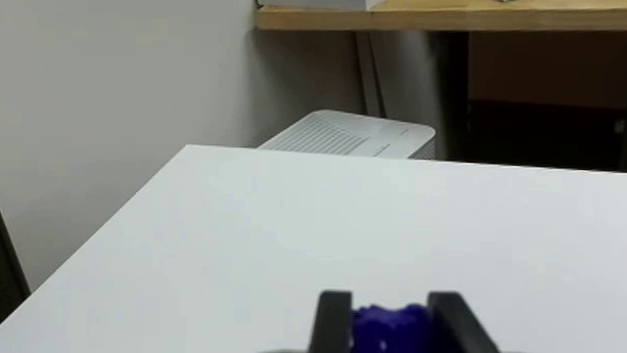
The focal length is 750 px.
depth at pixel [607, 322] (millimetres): 441
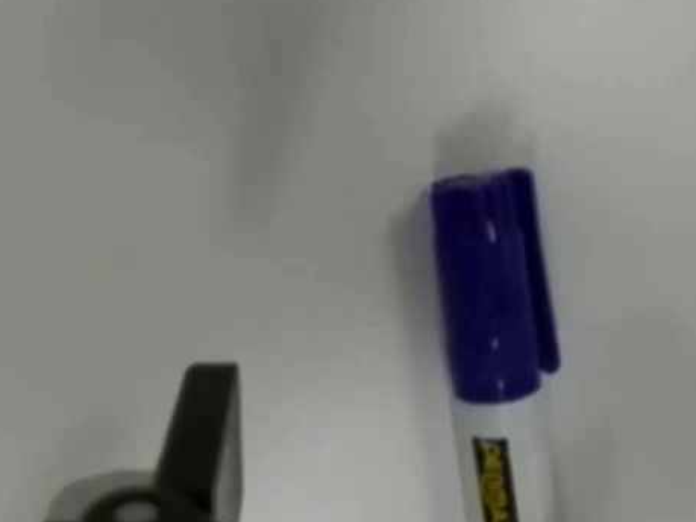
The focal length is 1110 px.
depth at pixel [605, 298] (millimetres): 205
